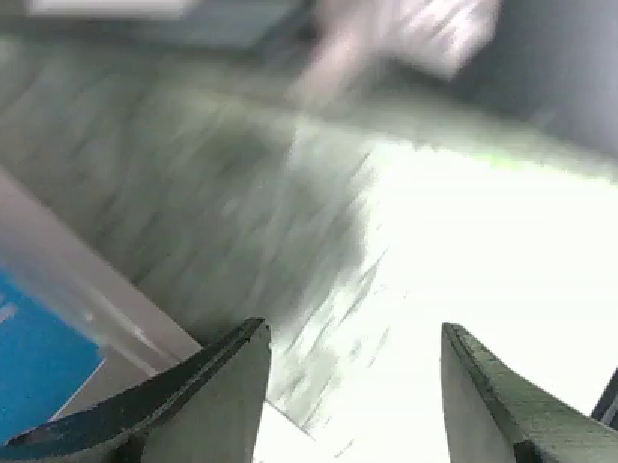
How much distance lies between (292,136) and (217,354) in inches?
2.33

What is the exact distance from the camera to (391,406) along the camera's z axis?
0.196 m

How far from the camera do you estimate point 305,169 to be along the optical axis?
154 millimetres

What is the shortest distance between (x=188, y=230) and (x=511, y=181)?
129 millimetres

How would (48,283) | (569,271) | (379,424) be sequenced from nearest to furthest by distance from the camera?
1. (48,283)
2. (379,424)
3. (569,271)

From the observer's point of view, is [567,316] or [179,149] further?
[567,316]

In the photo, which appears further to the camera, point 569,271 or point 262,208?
point 569,271

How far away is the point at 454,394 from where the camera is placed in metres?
0.120

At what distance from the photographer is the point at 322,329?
169mm

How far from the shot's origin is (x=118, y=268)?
129mm

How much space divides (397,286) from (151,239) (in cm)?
8.3

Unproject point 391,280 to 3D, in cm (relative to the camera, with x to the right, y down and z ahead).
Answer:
(2.6, 1.5, 18.3)

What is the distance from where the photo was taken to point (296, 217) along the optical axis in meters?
0.156

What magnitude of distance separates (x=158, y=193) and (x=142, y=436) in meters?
0.065

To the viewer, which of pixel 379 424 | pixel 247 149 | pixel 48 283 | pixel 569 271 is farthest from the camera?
pixel 569 271

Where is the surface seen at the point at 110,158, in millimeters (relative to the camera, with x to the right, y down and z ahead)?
(-39, -14, 124)

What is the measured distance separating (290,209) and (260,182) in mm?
12

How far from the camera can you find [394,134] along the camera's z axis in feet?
0.561

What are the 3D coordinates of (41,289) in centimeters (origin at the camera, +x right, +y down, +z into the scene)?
(-5.2, 1.1, 12.0)

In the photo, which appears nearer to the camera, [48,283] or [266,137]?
[48,283]

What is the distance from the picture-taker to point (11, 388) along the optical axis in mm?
120

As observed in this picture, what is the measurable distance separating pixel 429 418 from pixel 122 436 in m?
0.157

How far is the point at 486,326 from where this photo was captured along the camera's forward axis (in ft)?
0.732
